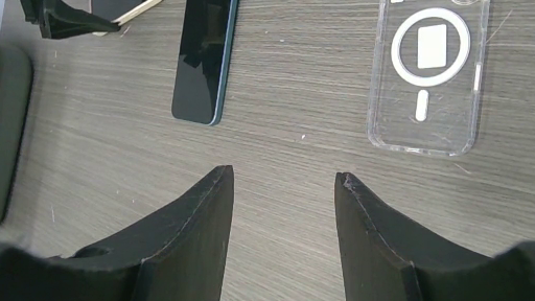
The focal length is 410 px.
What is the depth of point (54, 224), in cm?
58.6
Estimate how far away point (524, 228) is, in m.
0.249
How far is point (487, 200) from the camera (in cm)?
26.2
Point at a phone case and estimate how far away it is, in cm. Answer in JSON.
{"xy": [431, 31], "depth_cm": 29.0}
